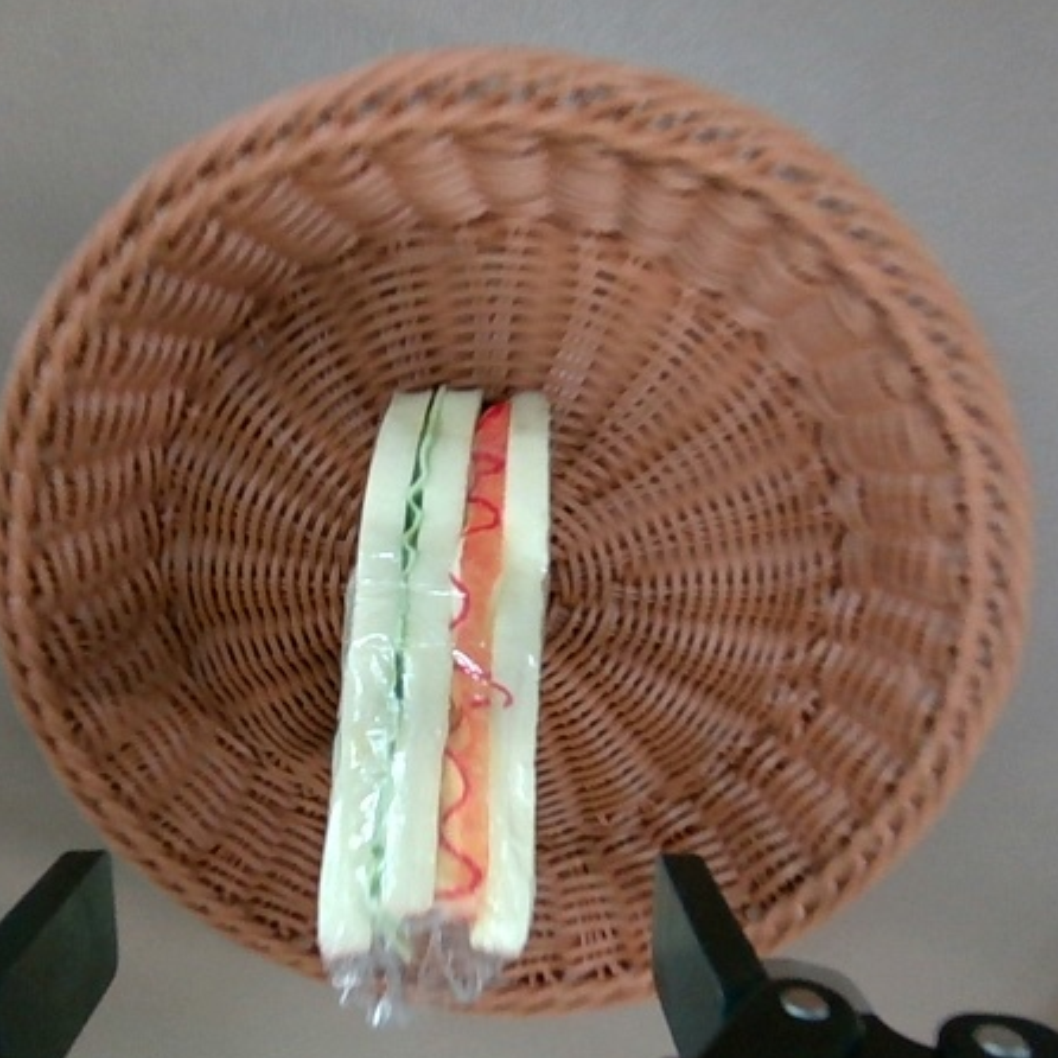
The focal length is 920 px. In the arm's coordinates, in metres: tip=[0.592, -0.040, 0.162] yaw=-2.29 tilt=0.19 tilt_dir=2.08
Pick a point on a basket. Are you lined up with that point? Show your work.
Basket: pixel (788, 601)
Going straight down, the gripper lands at: (425, 693)
Gap right in the picture ≈ 0.110 m
Gap up in the picture ≈ -0.007 m (measured in the arm's xy plane; from this camera angle, the point appears above the landing spot)
Picture right, in the arm's axes = (cos(yaw), sin(yaw)) = (cos(-2.29), sin(-2.29)) = (-0.659, -0.752)
Picture up, in the arm's axes = (-sin(yaw), cos(yaw)) = (0.752, -0.659)
Move = gap right · picture right + gap up · picture up = 0.110 · (-0.659, -0.752) + (-0.007) · (0.752, -0.659) = (-0.078, -0.078) m
Target = tip + move = (0.592, -0.040) + (-0.078, -0.078) = (0.514, -0.118) m
Length of the move = √((-0.078)² + (-0.078)²) = 0.110 m
Lined up (within 0.02 m)? 0.110 ≥ 0.02, so no
